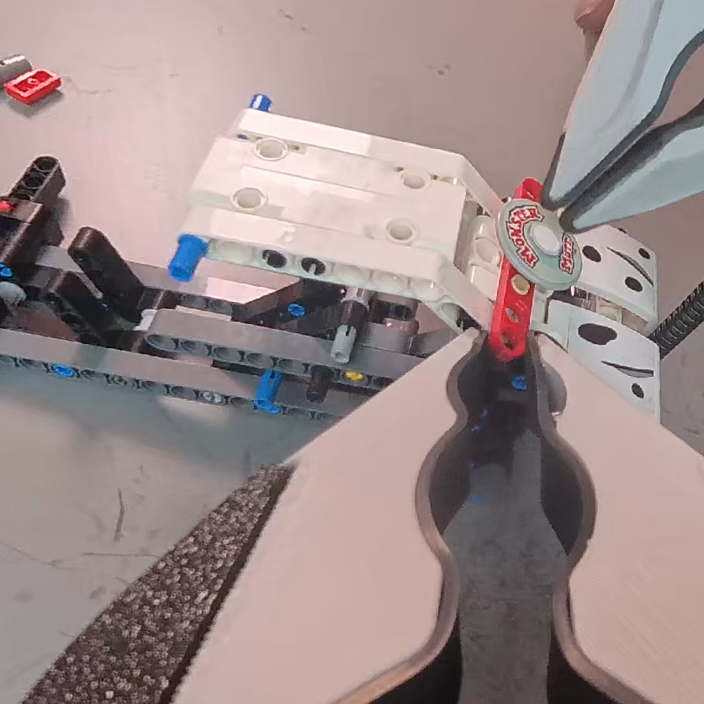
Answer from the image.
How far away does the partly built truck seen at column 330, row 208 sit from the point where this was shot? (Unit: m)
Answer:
~0.153 m
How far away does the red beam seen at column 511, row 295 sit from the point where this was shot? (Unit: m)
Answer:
~0.147 m
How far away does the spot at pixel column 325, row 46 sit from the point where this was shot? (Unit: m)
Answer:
~0.327 m
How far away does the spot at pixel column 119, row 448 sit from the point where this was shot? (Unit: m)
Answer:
~0.207 m
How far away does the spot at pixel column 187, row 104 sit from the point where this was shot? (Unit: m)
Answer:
~0.292 m
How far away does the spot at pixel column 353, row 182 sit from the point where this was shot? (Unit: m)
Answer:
~0.158 m
